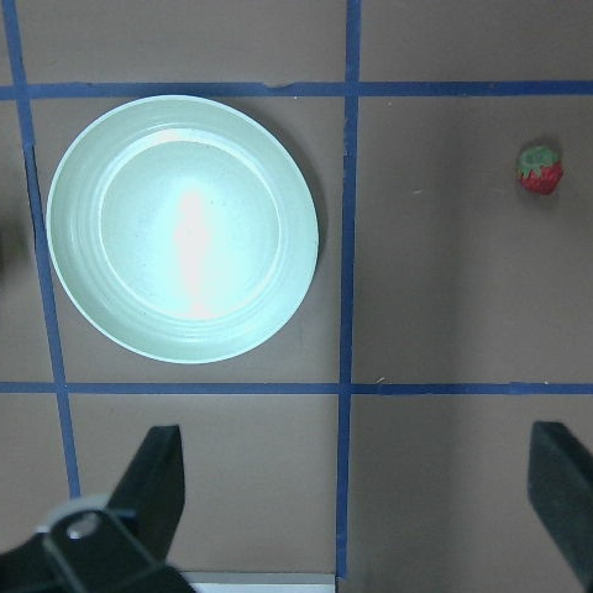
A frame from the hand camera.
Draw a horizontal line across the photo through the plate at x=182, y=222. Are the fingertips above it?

No.

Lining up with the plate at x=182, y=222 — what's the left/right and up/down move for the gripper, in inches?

Roughly 4.6 in to the left and 1.3 in up.

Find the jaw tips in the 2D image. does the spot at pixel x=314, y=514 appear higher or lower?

The spot at pixel x=314, y=514 is lower in the 2D image.

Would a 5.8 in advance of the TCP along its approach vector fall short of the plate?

Yes.

